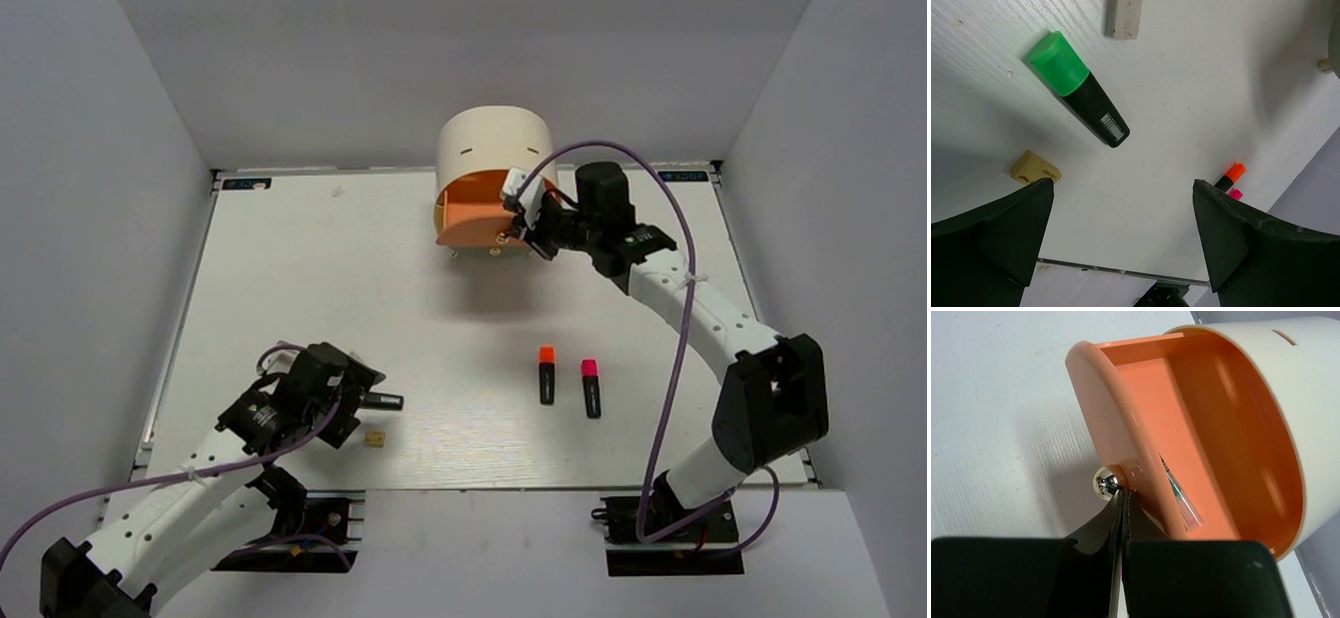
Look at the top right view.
So how far away from us is the white eraser at [1124, 15] in this picture? No need to be exact.
=> 167 millimeters
Tell me the width of the green-capped highlighter at [1079, 89] in the real world. No need to be exact.
=> 27 millimeters
